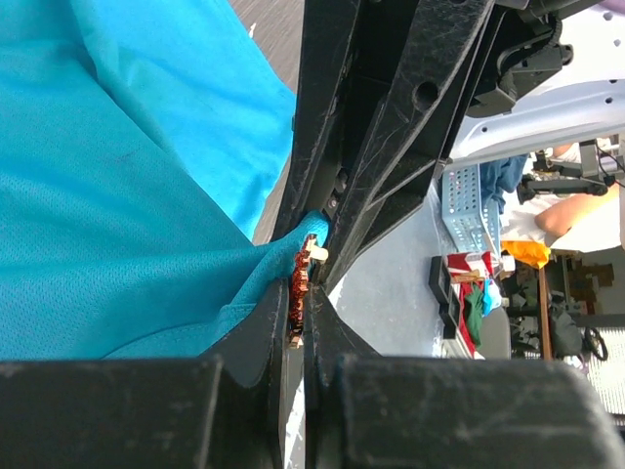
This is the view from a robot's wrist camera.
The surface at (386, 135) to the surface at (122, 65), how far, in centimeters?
~23.8 cm
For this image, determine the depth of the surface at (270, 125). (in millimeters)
~436 mm
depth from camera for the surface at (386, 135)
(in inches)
~5.9 in
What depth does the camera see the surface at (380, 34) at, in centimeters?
~16.3 cm
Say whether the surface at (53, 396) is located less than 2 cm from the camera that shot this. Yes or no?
No
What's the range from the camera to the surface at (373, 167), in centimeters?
~14.9 cm
